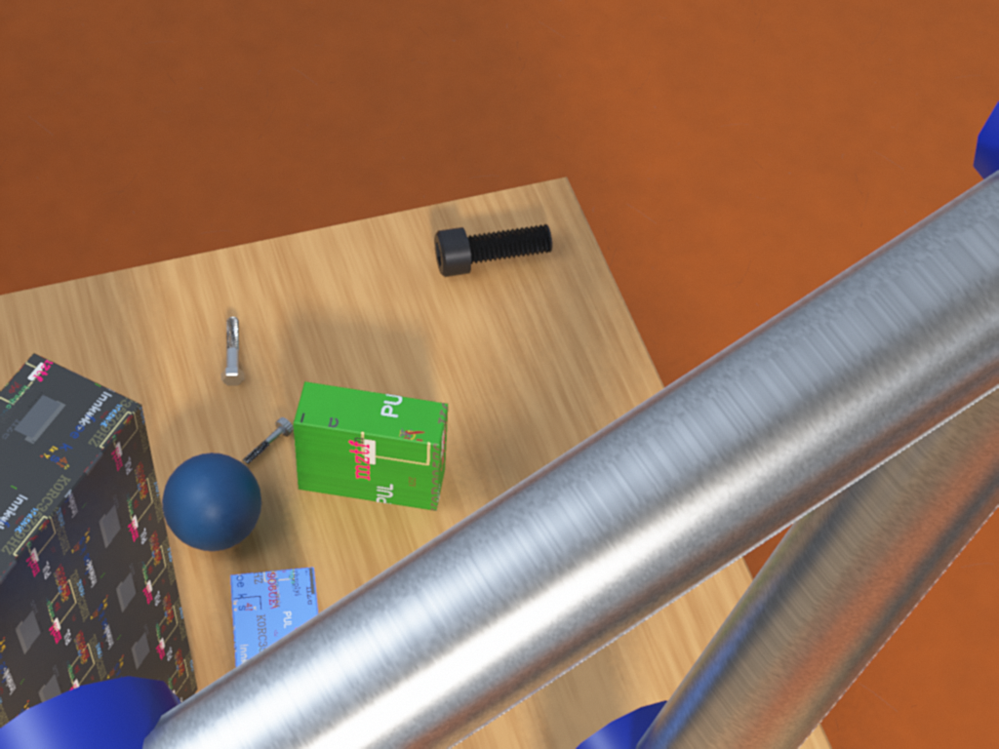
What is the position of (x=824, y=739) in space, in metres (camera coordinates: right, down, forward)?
(0.181, 0.203, 0.968)

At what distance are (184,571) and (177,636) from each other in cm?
11.2

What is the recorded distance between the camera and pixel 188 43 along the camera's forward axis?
2.58m

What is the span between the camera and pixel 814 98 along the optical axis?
101.48 inches

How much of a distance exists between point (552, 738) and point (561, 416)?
21.7cm

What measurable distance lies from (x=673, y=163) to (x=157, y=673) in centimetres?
170.6

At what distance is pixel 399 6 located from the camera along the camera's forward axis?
2647 mm

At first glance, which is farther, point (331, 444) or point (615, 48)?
point (615, 48)

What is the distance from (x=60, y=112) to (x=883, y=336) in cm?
217.4

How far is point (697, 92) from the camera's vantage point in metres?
2.57

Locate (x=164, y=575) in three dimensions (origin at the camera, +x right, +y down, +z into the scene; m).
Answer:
(-0.163, 0.098, 0.849)

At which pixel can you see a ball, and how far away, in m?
(212,501), 0.977 m

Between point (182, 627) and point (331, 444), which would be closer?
point (182, 627)

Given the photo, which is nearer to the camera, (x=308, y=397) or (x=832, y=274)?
(x=308, y=397)

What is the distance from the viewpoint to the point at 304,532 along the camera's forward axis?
3.376 feet

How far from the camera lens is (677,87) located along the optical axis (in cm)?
257.6

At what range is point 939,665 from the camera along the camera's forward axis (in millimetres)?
2034

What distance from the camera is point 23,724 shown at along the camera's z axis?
0.46 meters
